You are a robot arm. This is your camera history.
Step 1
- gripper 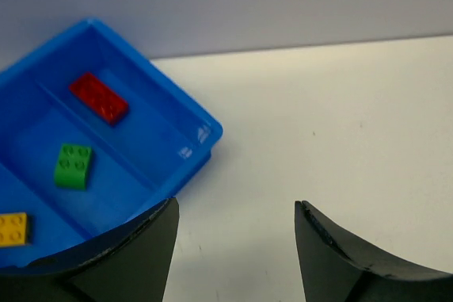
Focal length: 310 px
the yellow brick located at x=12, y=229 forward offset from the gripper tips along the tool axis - 6.6cm
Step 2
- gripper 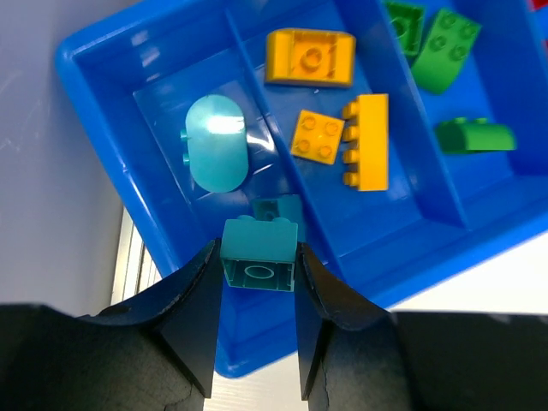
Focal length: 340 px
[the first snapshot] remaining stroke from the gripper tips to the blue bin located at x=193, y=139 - 19.3cm
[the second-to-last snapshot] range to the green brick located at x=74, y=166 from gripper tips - 27.0cm
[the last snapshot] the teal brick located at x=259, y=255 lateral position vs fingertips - right by 0.1cm
